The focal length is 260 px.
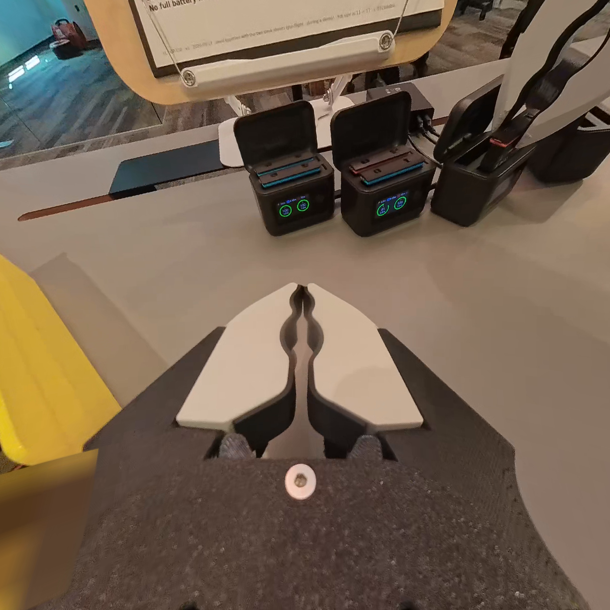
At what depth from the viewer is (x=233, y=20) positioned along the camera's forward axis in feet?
0.779

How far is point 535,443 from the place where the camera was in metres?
0.144

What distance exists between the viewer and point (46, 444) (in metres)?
0.086

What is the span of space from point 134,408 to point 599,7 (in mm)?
298

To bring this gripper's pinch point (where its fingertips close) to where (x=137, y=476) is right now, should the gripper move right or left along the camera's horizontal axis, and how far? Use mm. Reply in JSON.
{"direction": "left", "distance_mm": 33}

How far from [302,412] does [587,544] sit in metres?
0.149

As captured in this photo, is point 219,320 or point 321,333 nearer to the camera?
point 321,333

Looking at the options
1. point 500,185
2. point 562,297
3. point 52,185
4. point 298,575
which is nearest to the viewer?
point 298,575

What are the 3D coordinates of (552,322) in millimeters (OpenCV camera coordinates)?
(176, 12, 183)

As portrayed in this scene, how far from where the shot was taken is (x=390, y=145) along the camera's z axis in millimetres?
248

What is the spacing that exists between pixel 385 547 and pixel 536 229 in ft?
0.967

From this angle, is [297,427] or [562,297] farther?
[562,297]

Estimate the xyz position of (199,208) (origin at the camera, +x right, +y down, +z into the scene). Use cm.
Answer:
(-12.8, -11.7, 31.0)

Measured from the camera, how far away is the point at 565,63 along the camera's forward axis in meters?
0.219

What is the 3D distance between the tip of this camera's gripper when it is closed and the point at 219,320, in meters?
0.104

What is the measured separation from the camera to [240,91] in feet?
0.874

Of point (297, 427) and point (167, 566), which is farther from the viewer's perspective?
point (297, 427)

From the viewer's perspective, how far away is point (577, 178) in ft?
0.838

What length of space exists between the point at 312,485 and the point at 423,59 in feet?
9.722

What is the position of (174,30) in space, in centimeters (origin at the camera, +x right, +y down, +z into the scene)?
(-12.2, -25.6, 23.9)

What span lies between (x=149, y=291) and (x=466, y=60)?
3430 millimetres

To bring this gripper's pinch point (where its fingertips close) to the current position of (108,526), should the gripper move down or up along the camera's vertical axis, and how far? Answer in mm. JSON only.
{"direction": "down", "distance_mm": 47}

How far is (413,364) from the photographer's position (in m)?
0.081

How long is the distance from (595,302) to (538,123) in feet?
0.443

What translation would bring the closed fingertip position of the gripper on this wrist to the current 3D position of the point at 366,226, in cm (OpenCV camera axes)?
(5.9, -6.4, 9.6)

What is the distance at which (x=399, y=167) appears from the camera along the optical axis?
21.5cm

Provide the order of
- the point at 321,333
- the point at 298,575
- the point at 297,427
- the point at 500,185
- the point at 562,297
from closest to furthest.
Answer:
the point at 298,575, the point at 321,333, the point at 297,427, the point at 562,297, the point at 500,185
